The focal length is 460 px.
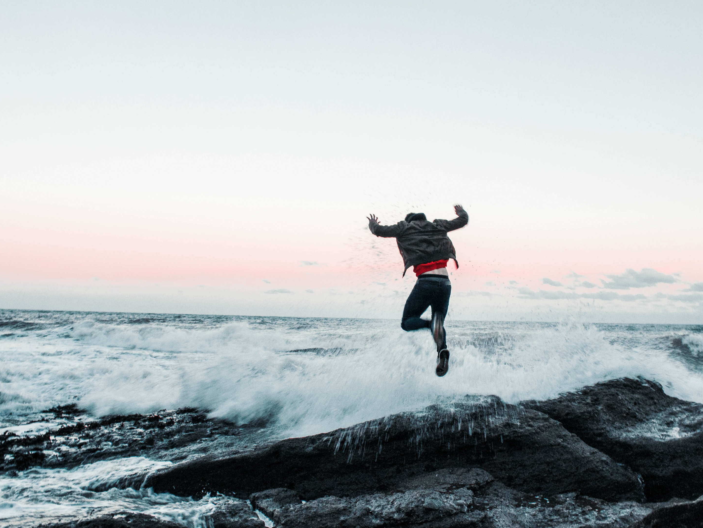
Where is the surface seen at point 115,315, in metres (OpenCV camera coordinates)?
(-30.89, 6.82, 64.05)

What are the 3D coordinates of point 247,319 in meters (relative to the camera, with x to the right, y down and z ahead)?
(-13.50, 7.35, 62.07)

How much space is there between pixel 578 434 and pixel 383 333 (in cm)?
415

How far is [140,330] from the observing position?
21.8 m

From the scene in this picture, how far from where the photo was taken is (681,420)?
165 inches

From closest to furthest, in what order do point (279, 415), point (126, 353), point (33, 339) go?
point (279, 415), point (126, 353), point (33, 339)

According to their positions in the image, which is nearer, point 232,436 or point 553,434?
point 553,434

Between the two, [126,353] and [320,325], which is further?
[320,325]

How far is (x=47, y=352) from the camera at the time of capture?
13.4m

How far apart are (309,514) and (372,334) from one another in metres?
5.21

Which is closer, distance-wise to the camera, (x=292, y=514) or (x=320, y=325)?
(x=292, y=514)

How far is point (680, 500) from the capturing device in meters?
3.34

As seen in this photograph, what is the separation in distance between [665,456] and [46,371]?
10.8 m

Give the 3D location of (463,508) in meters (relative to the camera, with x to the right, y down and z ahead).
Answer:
(0.76, 1.65, 3.03)

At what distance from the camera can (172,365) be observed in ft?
40.1

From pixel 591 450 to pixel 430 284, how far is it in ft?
7.41

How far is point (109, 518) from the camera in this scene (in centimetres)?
296

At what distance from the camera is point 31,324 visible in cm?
2526

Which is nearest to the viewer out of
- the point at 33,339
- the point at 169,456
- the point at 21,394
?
the point at 169,456

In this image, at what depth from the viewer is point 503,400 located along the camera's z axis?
182 inches

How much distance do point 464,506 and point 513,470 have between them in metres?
0.86

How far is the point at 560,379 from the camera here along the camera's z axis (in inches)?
205

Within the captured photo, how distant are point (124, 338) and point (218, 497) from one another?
17.9 m
